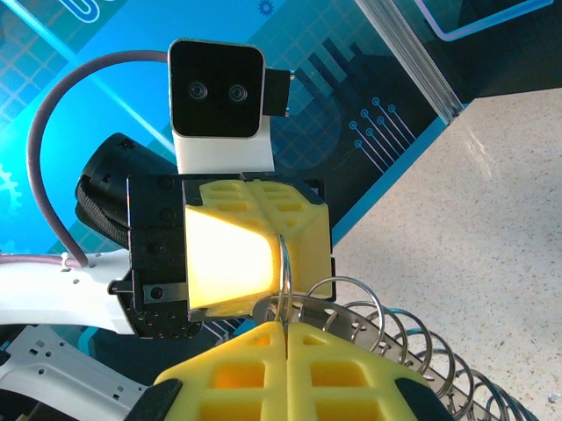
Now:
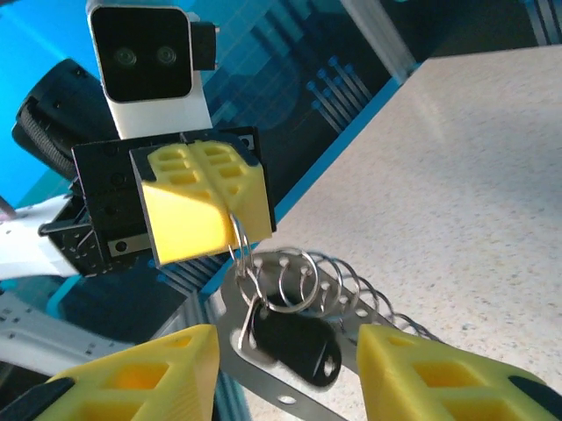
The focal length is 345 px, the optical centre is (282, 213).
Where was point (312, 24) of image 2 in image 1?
[355, 65]
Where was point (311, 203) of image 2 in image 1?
[353, 245]
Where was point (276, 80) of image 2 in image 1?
[318, 119]
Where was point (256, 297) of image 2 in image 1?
moved
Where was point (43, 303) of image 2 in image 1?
[76, 337]
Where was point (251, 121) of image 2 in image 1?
[292, 160]
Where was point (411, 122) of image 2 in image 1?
[462, 161]
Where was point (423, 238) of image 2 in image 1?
[486, 286]
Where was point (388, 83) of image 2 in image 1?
[434, 123]
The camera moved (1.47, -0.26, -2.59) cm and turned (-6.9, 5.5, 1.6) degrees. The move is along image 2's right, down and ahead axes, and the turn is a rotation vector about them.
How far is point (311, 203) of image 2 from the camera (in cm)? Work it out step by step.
In image 1: (353, 245)
Lens distortion: small
With the camera's turn undone = (353, 245) rotated by (6.9, -5.5, -1.6) degrees = (319, 202)
Shift in x = 319 − 311 = 8 px, too small to triangulate
Estimated depth ≈ 71.0 cm
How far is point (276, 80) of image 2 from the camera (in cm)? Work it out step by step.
In image 1: (318, 119)
Lens distortion: small
With the camera's turn undone = (318, 119) rotated by (6.9, -5.5, -1.6) degrees = (282, 73)
Shift in y = 73 − 80 = -7 px, too small to triangulate
Estimated depth ≈ 74.3 cm
